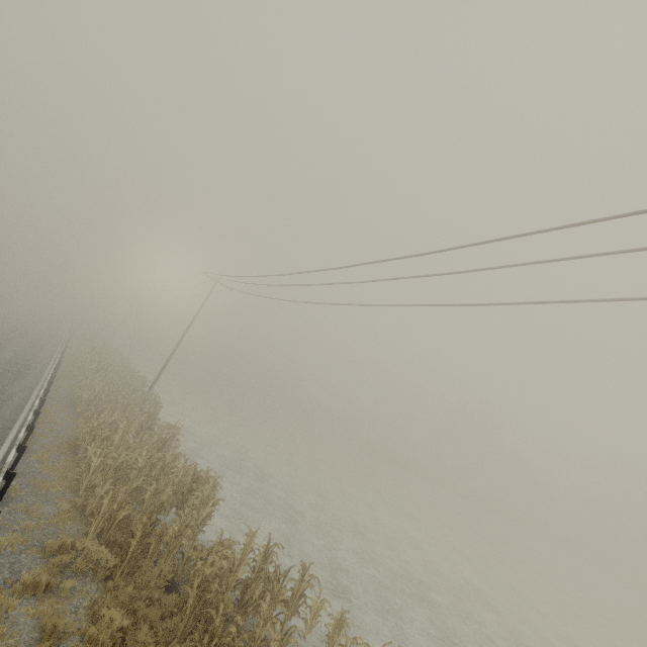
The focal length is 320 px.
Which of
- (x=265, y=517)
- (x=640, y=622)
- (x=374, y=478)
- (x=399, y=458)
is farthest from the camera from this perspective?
(x=399, y=458)

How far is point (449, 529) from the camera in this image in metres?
32.0

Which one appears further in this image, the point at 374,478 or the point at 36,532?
the point at 374,478

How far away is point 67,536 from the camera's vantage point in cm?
837

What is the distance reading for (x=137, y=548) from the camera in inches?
323

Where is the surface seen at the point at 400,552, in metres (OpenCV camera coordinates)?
(4.69, 13.88, 19.61)

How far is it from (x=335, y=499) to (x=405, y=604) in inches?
436

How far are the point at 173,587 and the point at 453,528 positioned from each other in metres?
32.8

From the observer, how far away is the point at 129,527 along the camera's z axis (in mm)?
10391

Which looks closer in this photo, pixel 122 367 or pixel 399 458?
pixel 122 367

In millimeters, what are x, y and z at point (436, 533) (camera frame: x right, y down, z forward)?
(9794, 18227, 28109)

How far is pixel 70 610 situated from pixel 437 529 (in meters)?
30.6

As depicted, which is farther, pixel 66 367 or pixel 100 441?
pixel 66 367

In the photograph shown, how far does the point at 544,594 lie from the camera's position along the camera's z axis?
2398cm

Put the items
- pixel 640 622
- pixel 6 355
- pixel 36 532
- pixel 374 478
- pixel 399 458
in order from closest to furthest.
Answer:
pixel 36 532 < pixel 6 355 < pixel 640 622 < pixel 374 478 < pixel 399 458

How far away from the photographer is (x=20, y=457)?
1065cm

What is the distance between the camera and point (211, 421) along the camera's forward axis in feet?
111

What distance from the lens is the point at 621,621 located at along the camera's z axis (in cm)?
2569

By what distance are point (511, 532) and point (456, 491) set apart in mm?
12660

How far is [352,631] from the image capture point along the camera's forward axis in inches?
420
